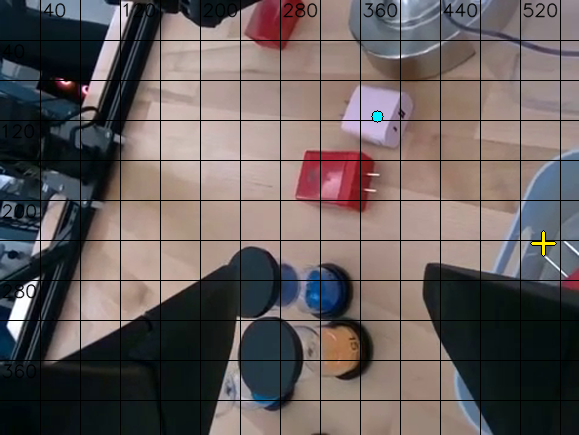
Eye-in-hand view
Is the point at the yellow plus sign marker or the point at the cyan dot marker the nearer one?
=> point at the yellow plus sign marker
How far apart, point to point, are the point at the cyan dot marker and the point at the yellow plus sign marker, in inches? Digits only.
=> 5.8
